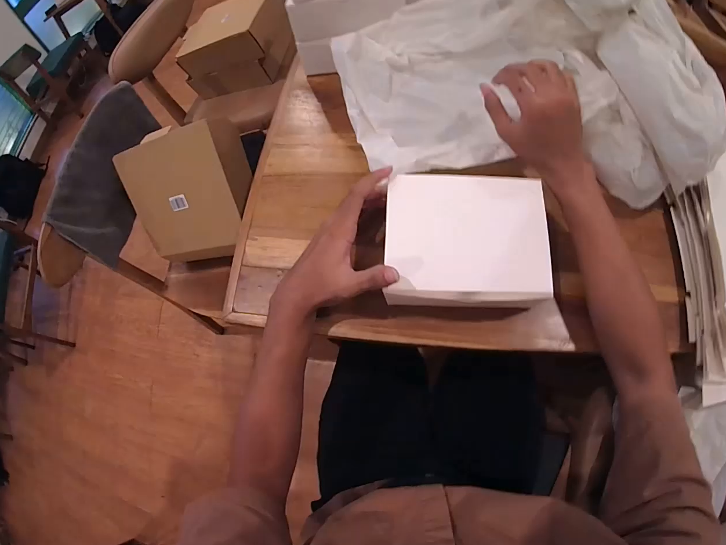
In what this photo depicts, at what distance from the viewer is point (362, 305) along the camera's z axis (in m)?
0.392

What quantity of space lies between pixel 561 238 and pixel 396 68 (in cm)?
30.4

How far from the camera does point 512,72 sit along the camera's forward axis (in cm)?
30.9

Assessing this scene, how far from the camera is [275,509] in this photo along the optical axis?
31.8 centimetres

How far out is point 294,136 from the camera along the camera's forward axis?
18.78 inches

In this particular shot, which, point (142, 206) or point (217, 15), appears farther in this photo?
point (217, 15)

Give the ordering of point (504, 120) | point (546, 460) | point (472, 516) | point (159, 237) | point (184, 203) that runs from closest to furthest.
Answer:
point (472, 516), point (504, 120), point (546, 460), point (184, 203), point (159, 237)

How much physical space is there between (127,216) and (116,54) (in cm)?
45.1

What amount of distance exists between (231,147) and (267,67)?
38.5cm

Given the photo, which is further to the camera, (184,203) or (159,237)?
(159,237)

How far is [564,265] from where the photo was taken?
1.236ft

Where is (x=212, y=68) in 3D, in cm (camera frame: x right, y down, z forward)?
(-44.1, -58.0, 84.3)

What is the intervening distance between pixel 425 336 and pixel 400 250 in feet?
0.347

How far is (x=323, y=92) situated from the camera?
1.650 feet

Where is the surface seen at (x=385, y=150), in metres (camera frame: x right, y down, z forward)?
(0.025, -0.141, 0.397)

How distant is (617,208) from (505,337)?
0.812 ft

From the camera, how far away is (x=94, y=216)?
589mm

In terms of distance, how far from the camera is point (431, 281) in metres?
0.321

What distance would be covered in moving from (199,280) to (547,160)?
756 mm

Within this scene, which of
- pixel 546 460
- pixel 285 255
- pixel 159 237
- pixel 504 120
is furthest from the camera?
pixel 159 237

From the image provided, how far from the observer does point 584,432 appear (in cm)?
55.4

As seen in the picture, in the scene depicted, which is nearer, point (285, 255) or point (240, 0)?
point (285, 255)

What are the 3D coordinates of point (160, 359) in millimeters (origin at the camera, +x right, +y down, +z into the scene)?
(-811, 346, 1233)
